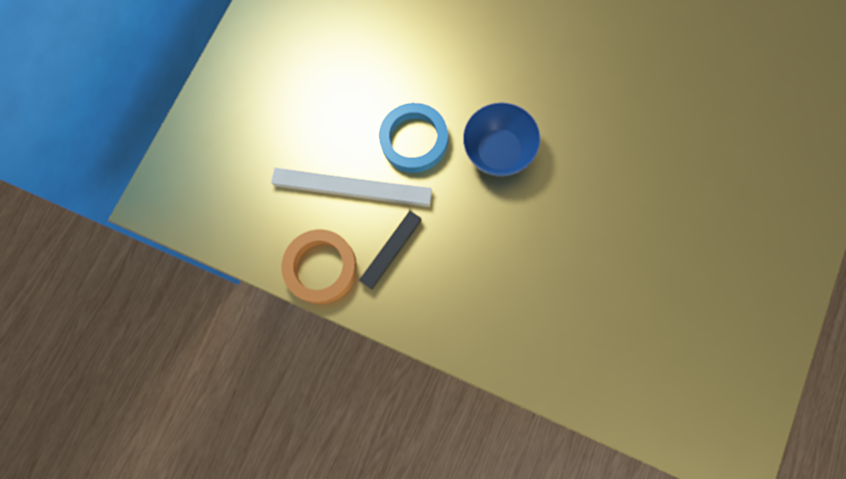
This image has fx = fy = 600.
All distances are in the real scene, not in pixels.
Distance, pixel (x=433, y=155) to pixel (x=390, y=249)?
Roughly 16cm
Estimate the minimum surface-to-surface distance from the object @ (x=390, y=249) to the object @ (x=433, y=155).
Roughly 7cm
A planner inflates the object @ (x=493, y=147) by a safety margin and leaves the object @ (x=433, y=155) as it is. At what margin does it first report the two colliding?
Roughly 3cm
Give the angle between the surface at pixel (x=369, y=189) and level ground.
Roughly 0°
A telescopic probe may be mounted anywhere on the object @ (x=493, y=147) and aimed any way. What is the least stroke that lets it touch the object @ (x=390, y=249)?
Roughly 11cm
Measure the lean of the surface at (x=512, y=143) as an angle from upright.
Roughly 90°
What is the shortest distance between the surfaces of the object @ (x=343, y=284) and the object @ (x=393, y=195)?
Roughly 6cm
